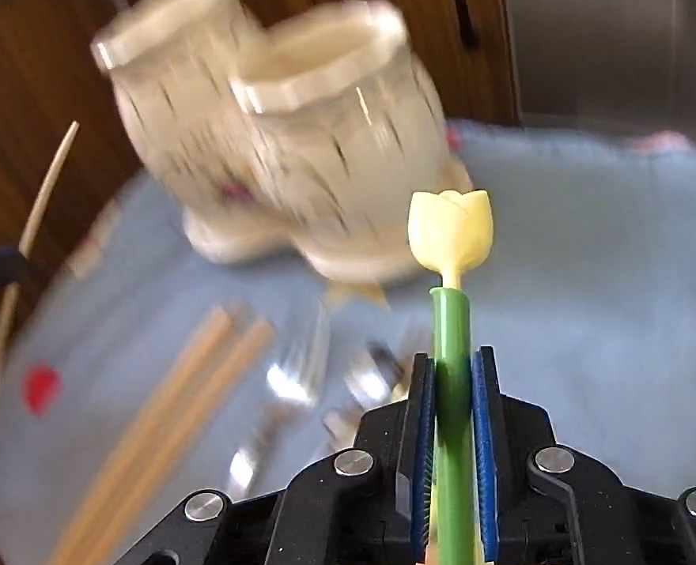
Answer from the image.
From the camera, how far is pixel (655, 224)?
216mm.
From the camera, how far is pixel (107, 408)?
266mm.
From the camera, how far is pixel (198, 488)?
219mm.
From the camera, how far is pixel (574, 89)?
381mm.
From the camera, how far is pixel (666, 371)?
172mm.
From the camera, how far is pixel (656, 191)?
227mm.
